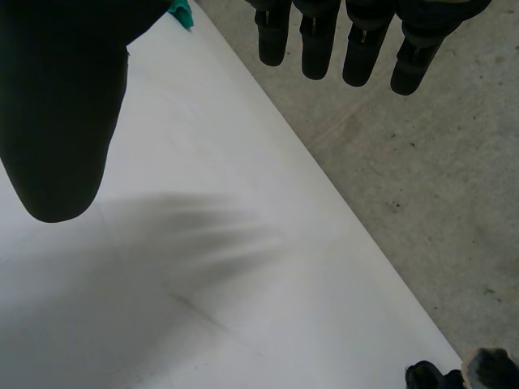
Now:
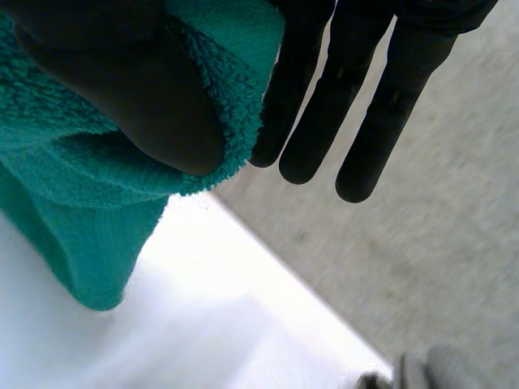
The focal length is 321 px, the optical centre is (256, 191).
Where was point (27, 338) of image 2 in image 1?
[160, 186]
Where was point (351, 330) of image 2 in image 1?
[430, 319]
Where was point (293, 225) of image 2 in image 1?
[389, 193]
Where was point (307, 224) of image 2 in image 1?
[406, 194]
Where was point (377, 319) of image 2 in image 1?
[465, 315]
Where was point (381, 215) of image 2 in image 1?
[500, 201]
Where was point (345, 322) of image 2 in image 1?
[423, 308]
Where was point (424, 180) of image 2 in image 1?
out of view
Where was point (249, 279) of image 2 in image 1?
[340, 230]
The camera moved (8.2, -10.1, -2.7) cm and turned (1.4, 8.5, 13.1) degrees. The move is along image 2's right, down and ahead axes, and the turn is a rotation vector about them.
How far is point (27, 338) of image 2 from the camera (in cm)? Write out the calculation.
In image 1: (160, 186)
Lens distortion: small
With the camera's turn undone = (160, 186) rotated by (-1.4, -8.5, -13.1) degrees = (108, 223)
Shift in y = 223 - 338 = -115 px
Pixels from centre = 223 - 191 = 32 px
Depth = (focal length * move down - pixels from centre * move ahead) / shift = (321 * (-10.1) - 32 * (-2.7)) / (-115) = (-3242.1 - (-86.4)) / (-115) = -3155.7 / (-115) = 27.4 cm
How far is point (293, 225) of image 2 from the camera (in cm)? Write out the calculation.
In image 1: (389, 193)
Lens distortion: small
With the camera's turn undone = (389, 193) rotated by (-1.4, -8.5, -13.1) degrees = (334, 177)
Shift in y = 177 - 225 = -48 px
Pixels from centre = 177 - 191 = -14 px
Depth = (focal length * move down - pixels from centre * move ahead) / shift = (321 * (-10.1) - (-14) * (-2.7)) / (-48) = (-3242.1 - 37.8) / (-48) = -3279.9 / (-48) = 68.3 cm
